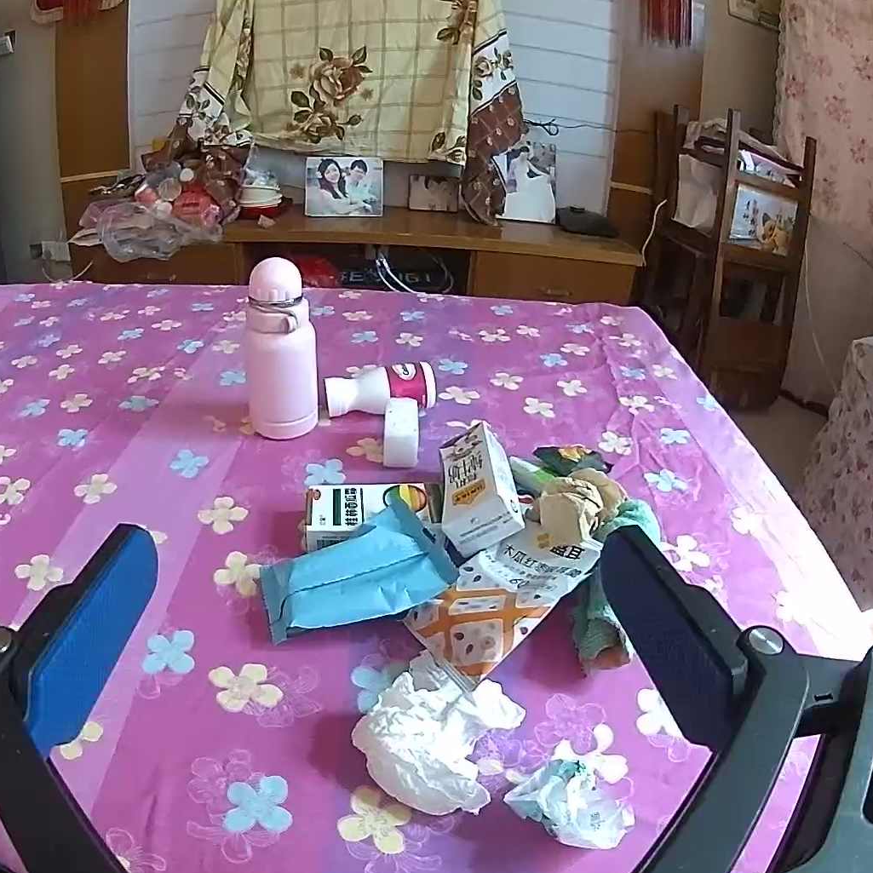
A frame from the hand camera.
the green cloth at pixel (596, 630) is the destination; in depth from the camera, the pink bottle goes closer
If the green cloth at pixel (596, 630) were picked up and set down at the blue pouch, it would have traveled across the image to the left.
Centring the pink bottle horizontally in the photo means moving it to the right.
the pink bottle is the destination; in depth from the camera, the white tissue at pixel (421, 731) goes farther
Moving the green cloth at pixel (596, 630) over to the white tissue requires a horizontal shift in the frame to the left.
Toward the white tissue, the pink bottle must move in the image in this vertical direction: down.
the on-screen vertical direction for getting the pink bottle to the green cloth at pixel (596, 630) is down
